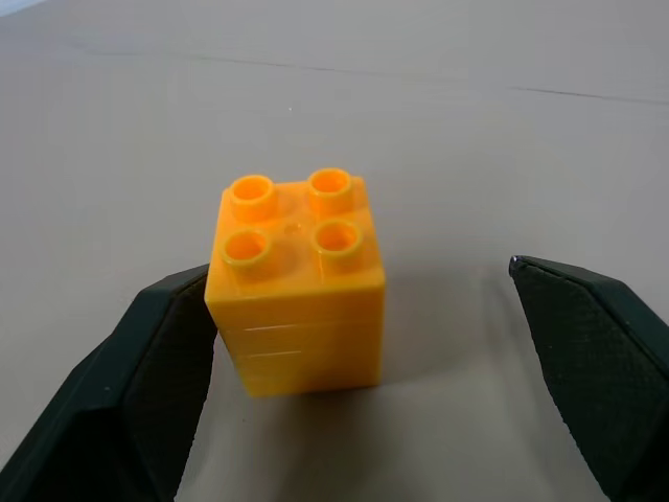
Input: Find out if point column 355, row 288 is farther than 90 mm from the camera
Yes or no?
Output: No.
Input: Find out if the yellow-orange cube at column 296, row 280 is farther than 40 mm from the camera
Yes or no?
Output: Yes.
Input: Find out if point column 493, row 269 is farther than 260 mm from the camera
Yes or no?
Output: No.
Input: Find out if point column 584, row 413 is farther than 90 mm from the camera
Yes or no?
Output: No.
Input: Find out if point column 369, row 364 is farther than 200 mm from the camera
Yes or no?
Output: No.
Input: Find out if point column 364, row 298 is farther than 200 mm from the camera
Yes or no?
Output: No.
